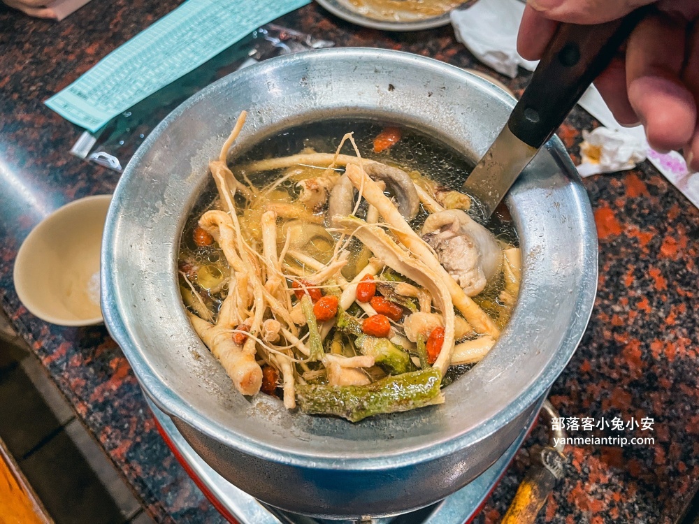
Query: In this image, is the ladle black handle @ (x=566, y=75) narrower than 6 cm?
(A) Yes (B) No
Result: A
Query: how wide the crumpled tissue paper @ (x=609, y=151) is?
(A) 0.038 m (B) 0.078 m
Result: A
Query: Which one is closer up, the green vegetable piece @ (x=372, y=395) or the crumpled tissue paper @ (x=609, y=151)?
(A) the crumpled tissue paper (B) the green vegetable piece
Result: B
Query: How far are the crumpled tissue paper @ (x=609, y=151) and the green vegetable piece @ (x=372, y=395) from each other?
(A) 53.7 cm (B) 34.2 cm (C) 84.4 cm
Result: B
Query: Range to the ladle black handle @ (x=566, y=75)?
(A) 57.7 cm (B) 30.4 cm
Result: B
